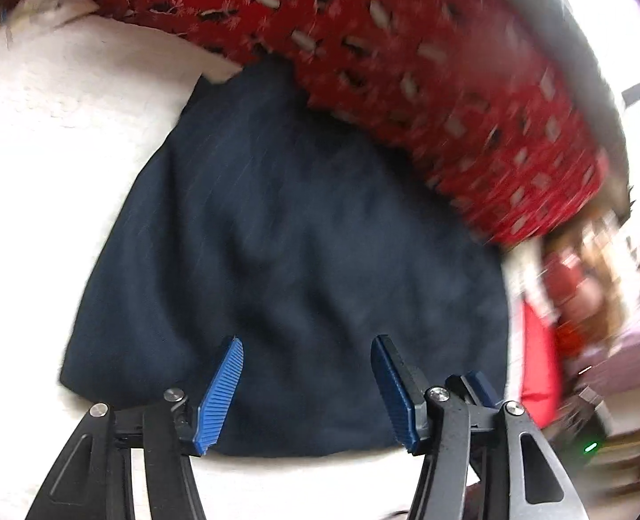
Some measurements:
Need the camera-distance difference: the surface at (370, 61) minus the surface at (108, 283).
14.6 centimeters, approximately.
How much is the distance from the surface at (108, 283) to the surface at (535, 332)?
Close to 80.7 centimeters.
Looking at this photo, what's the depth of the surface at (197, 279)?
About 16.4 centimeters.
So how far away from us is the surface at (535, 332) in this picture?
Roughly 52.3 centimeters from the viewpoint.
